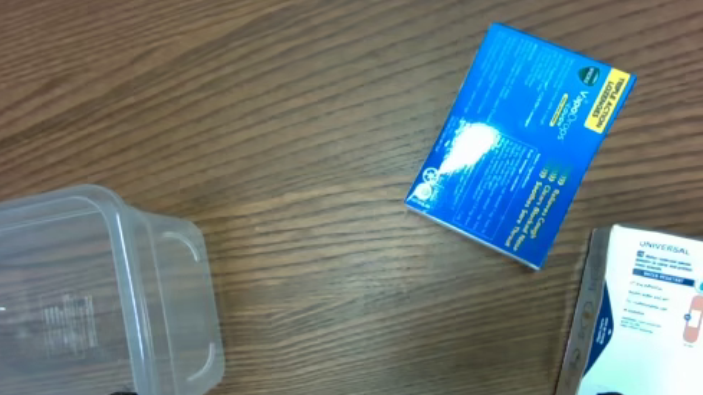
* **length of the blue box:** 11.1 centimetres
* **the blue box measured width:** 7.7 centimetres
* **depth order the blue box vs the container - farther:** The container
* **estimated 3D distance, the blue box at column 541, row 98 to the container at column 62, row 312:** 34.0 centimetres
